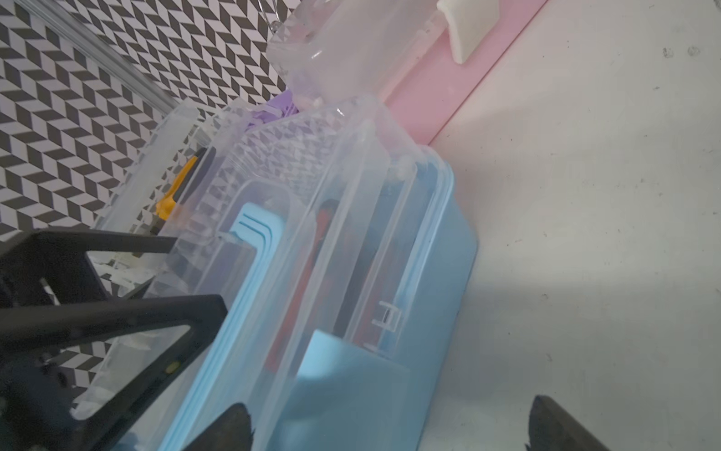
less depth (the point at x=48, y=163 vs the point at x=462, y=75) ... The point at x=462, y=75.
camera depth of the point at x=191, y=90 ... 654 mm.
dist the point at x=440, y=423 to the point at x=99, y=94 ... 827 mm.
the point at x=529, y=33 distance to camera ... 292 mm.
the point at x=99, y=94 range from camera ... 635 mm.
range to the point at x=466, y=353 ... 182 mm.
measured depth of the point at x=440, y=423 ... 171 mm.
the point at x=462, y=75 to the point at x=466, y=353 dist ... 217 mm.
